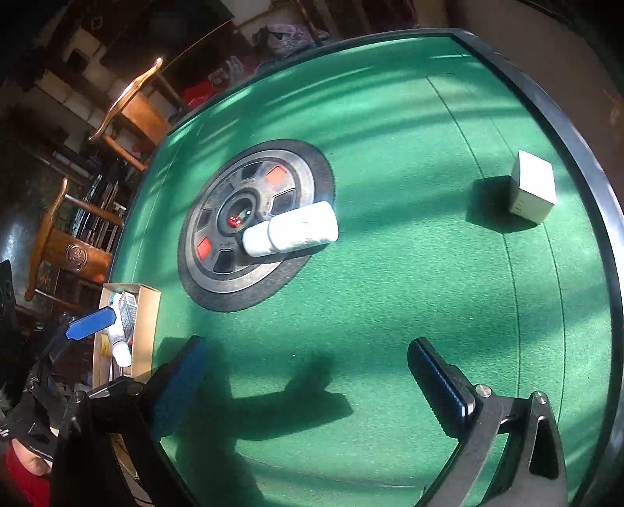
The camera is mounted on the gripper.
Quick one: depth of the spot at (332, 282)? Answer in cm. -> 19.5 cm.
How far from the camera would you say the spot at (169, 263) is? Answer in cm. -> Roughly 30.8 cm from the viewpoint.
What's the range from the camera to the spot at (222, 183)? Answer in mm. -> Estimated at 308 mm.
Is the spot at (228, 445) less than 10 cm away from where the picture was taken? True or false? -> false
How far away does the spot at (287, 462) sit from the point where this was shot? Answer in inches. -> 6.2 in.
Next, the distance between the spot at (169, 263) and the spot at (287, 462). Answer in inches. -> Around 11.7 in.
